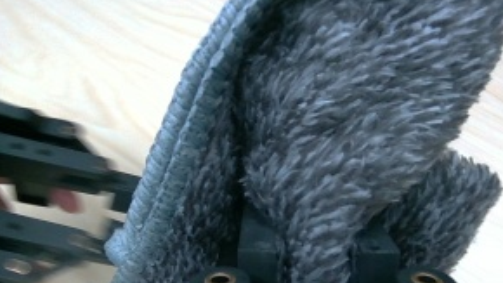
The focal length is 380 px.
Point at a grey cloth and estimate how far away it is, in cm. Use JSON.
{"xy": [352, 118], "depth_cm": 7.5}
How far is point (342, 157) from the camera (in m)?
0.075
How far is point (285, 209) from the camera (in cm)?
8.0
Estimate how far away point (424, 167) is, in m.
0.075
